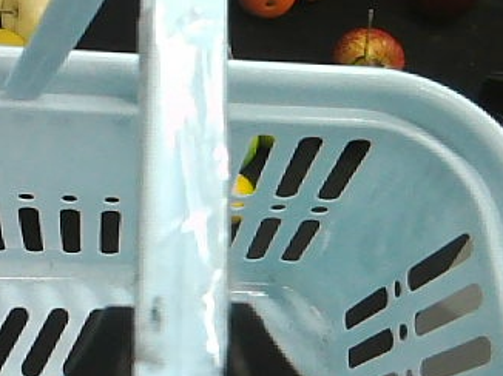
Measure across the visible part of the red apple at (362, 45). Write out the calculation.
Physical span ≈ 7.2 cm
Endpoints: (336, 43), (402, 49)
Apparent span = √((402 - 336)² + (49 - 43)²) = 66 px
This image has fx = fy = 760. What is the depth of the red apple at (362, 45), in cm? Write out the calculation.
Distance from the camera = focal length · physical span / apparent span = 760 · 7.2 / 66 = 82.9 cm
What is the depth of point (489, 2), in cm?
105.1
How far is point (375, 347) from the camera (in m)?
0.310
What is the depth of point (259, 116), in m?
0.244
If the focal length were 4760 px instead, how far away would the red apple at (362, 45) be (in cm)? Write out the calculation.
Distance from the camera = focal length · physical span / apparent span = 4760 · 7.2 / 66 = 519.3 cm
